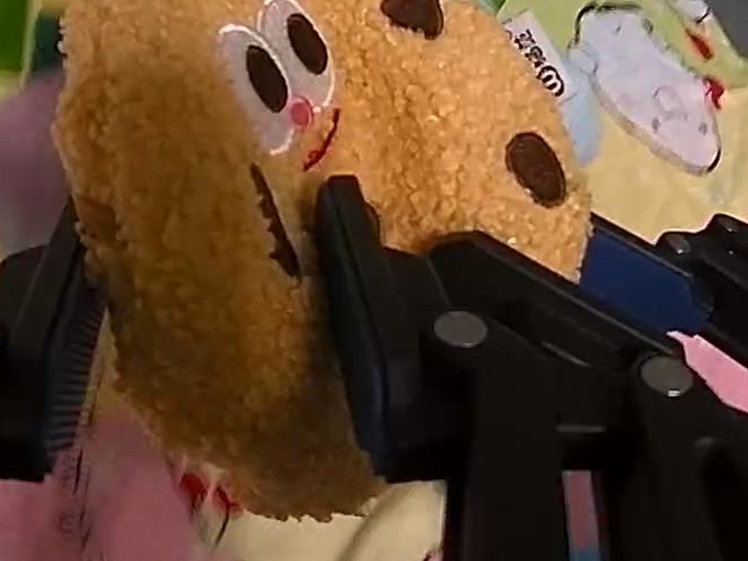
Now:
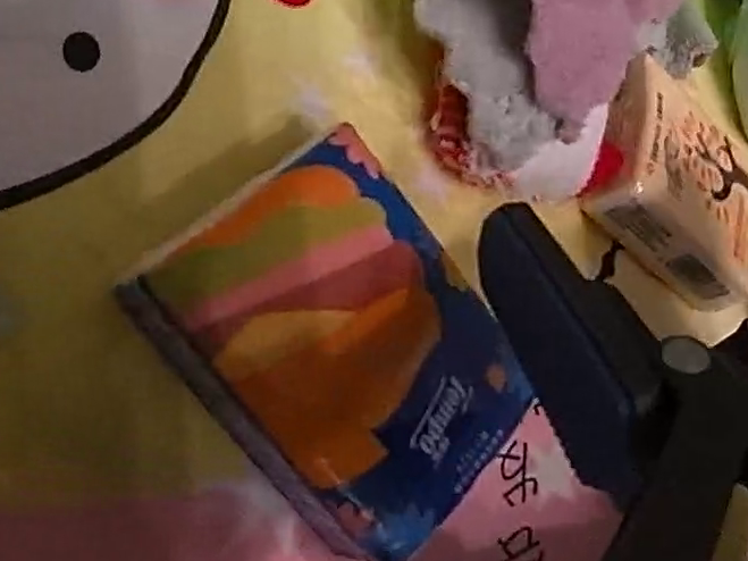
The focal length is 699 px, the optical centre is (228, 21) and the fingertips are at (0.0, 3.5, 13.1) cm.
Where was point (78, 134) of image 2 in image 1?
out of view
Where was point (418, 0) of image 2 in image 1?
out of view
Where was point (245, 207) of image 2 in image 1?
out of view
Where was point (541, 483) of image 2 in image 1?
[93, 484]
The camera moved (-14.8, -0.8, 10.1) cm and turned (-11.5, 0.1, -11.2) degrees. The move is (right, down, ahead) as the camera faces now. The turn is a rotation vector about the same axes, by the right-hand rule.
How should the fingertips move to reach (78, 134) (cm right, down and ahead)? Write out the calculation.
Match in image 1: out of view, so can't triangulate
Estimated depth ≈ 13.4 cm
Right of the camera = (x - centre x) × depth / focal length = (78 - 228) × 13.4 / 699 = -2.9 cm
Down from the camera = (y - centre y) × depth / focal length = (134 - 21) × 13.4 / 699 = 2.2 cm
From the fingertips = (right, down, depth) - fingertips = (-2.9, 2.2, 13.4) - (0.0, 3.5, 13.1) = (-2.9, -1.3, 0.3) cm
Would closing now pinch that exact spot? maybe
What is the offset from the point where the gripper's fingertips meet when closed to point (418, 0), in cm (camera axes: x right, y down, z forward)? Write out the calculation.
Match in image 1: out of view, so can't triangulate
Estimated depth ≈ 15.2 cm
Right of the camera = (x - centre x) × depth / focal length = (418 - 228) × 15.2 / 699 = 4.1 cm
Down from the camera = (y - centre y) × depth / focal length = (0 - 21) × 15.2 / 699 = -0.5 cm
From the fingertips = (right, down, depth) - fingertips = (4.1, -0.5, 15.2) - (0.0, 3.5, 13.1) = (4.1, -4.0, 2.1) cm
Would closing now pinch that exact spot? no
